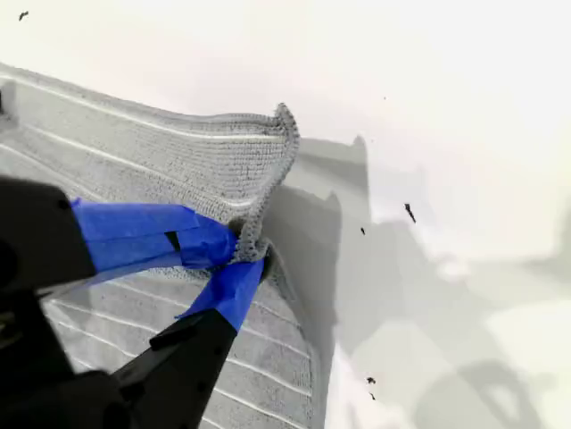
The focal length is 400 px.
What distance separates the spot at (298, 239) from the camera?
The depth is 18.5cm.
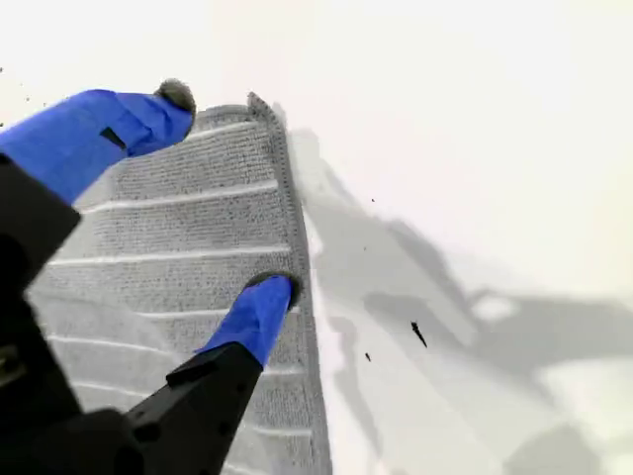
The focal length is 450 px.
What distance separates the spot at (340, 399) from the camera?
The depth is 17.5cm.
